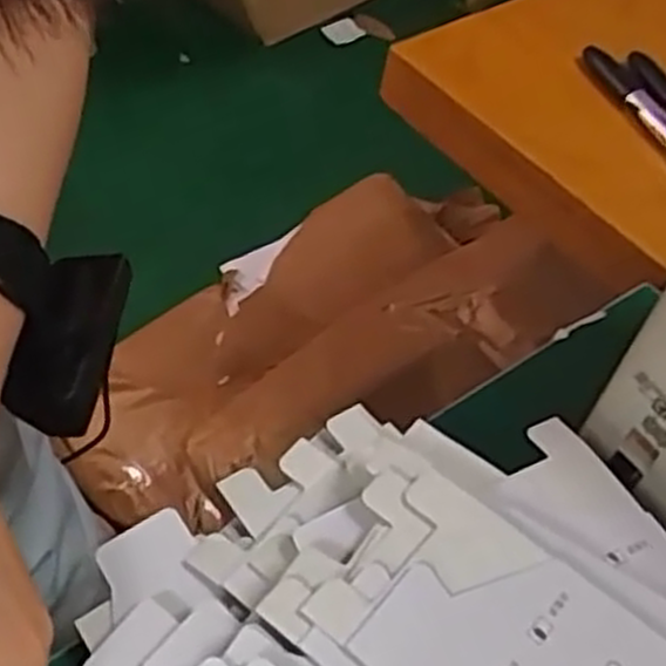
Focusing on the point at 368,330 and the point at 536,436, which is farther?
the point at 368,330

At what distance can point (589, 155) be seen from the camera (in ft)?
1.81

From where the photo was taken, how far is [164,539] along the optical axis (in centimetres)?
34.5

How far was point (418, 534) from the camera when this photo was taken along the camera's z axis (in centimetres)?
30.9

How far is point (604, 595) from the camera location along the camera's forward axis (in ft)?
0.98

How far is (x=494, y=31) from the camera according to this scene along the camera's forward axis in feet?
2.03

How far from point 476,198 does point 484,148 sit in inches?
43.05

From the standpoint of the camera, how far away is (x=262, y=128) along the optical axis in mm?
2038

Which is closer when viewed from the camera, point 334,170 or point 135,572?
point 135,572

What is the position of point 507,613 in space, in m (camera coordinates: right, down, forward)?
(0.052, 0.085, 0.291)

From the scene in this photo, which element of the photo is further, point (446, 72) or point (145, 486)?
point (145, 486)

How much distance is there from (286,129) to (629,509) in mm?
1773

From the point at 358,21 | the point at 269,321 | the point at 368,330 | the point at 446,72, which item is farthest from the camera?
the point at 358,21

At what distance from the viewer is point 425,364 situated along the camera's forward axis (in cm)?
99.4

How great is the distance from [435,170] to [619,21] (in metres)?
1.22

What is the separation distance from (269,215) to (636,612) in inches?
70.47

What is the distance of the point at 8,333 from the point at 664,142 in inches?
16.04

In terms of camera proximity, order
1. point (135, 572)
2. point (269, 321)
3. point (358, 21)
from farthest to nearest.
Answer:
point (358, 21) > point (269, 321) > point (135, 572)

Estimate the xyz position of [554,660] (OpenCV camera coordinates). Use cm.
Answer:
(6.4, 9.6, 28.3)

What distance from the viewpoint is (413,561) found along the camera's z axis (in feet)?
0.98

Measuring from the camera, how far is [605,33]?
667 millimetres

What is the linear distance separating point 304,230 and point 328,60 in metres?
0.77

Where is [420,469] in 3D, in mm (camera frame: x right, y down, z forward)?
(30, 47, 327)
